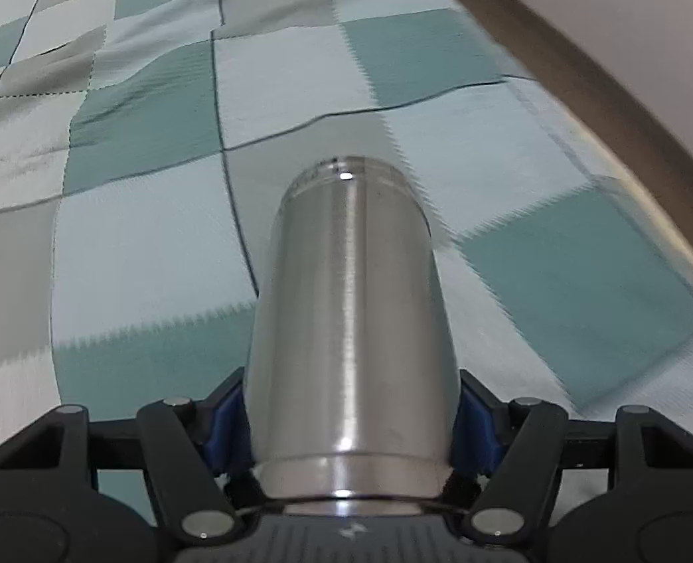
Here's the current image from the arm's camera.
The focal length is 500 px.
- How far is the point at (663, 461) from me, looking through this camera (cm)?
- 7.9 cm.
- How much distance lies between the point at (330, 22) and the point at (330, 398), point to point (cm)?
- 32.9 cm.
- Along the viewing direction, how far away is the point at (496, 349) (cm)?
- 21.1 cm.
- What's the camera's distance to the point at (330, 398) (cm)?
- 10.3 cm.
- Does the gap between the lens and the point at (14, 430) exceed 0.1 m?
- Yes.
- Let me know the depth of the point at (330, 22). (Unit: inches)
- 13.6 in.
